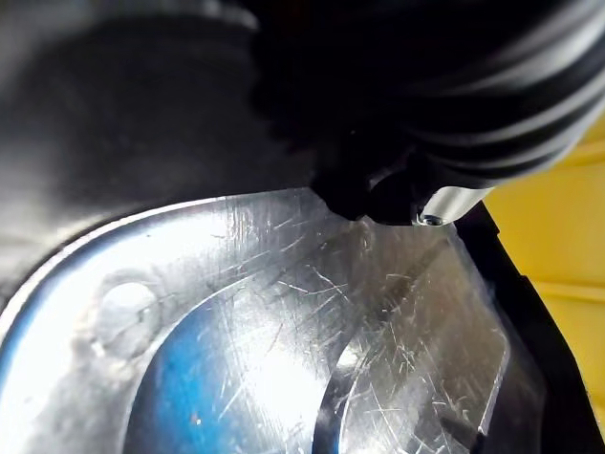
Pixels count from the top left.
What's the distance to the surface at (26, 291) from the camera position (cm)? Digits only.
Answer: 5.6
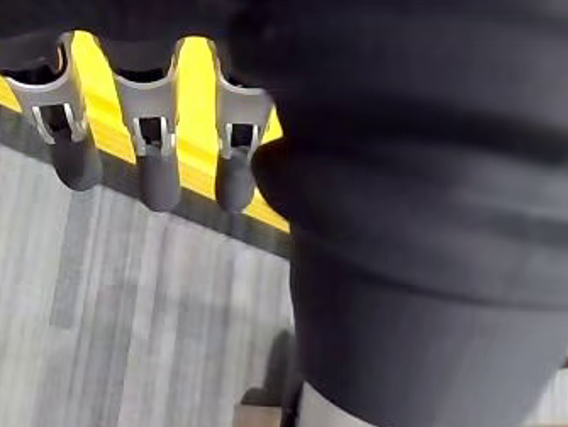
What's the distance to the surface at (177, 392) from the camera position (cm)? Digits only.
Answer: 62.0
